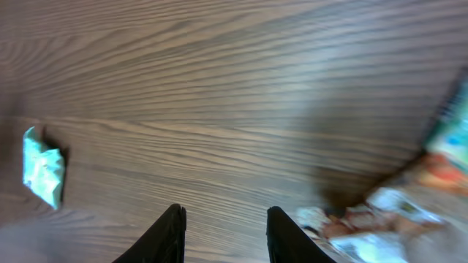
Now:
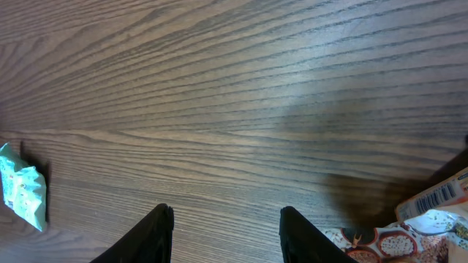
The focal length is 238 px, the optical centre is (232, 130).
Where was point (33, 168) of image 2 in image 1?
[56, 150]
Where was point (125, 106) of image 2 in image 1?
[146, 100]
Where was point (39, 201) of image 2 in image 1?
[58, 182]
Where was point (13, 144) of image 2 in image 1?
[36, 129]
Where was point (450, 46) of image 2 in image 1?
[412, 71]
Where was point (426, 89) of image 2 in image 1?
[394, 102]
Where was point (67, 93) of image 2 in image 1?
[93, 86]
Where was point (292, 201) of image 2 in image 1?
[284, 188]
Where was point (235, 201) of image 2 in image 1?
[237, 187]
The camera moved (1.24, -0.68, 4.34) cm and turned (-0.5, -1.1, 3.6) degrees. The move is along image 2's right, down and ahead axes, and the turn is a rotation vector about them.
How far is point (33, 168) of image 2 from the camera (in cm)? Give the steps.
Match in image 1: (56, 150)
Lens distortion: small
With the camera's turn undone = (56, 150) rotated by (0.5, 1.1, -3.6) degrees = (65, 158)
Disparity in x = 65 − 33 = 32 px
Pixels from centre = 65 − 232 = -167 px
Depth = (focal length × move right − pixels from centre × move ahead) / disparity = (238 × 1.24 − (-167) × 4.34) / 32 = (295.12 − (-724.78)) / 32 = 1019.9 / 32 = 31.9 cm
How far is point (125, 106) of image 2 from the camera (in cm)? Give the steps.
Match in image 1: (146, 100)
Lens distortion: small
With the camera's turn undone = (146, 100) rotated by (0.5, 1.1, -3.6) degrees = (149, 103)
Disparity in x = 149 − 125 = 24 px
Pixels from centre = 149 − 232 = -83 px
Depth = (focal length × move right − pixels from centre × move ahead) / disparity = (238 × 1.24 − (-83) × 4.34) / 24 = (295.12 − (-360.22)) / 24 = 655.34 / 24 = 27.3 cm
